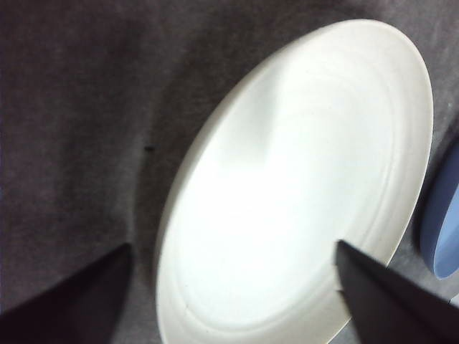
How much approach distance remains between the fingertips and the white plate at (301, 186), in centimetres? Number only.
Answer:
6.3
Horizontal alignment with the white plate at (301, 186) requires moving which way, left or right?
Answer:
right
